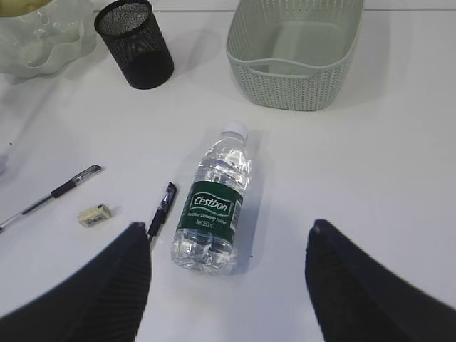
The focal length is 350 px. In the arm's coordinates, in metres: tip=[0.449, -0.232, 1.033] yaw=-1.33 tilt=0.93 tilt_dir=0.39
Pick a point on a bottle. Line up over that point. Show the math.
Bottle: at (201, 247)
Where the gripper would land: (272, 305)
Error right in the image ≈ -0.061 m
Error up in the image ≈ 0.048 m
Image right, in the arm's axes = (cos(yaw), sin(yaw)) = (cos(-1.33), sin(-1.33)) = (0.238, -0.971)
Image up, in the arm's axes = (-sin(yaw), cos(yaw)) = (0.971, 0.238)
Move = error right * image right + error up * image up = -0.061 * (0.238, -0.971) + 0.048 * (0.971, 0.238) = (0.032, 0.071) m
Goal = tip + move = (0.449, -0.232) + (0.032, 0.071) = (0.481, -0.161) m
Length of the move = sqrt(0.032^2 + 0.071^2) = 0.078 m
Lined up to begin with (within 0.02 m)? 0.078 >= 0.02, so no
